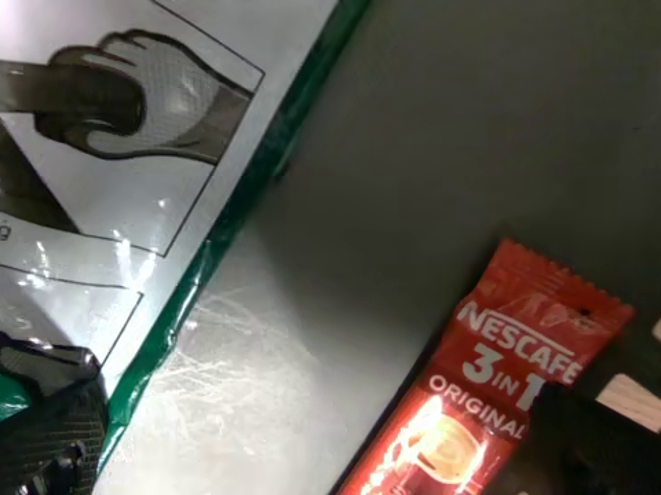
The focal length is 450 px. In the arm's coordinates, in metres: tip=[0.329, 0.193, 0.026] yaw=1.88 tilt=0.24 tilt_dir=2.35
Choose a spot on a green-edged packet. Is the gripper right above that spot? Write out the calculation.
Green-edged packet: pixel (76, 151)
Going straight down, the gripper lands at: (301, 384)
Gap right in the image ≈ -0.041 m
Gap up in the image ≈ 0.053 m
Image right, in the arm's axes = (cos(yaw), sin(yaw)) = (cos(1.88), sin(1.88)) = (-0.304, 0.953)
Image up, in the arm's axes = (-sin(yaw), cos(yaw)) = (-0.953, -0.304)
Move = gap right * image right + gap up * image up = -0.041 * (-0.304, 0.953) + 0.053 * (-0.953, -0.304) = (-0.038, -0.055) m
Goal = tip + move = (0.329, 0.193) + (-0.038, -0.055) = (0.291, 0.138) m
Distance to move = sqrt((-0.038)^2 + (-0.055)^2) = 0.067 m
Lined up (within 0.02 m)? 0.067 >= 0.02, so no
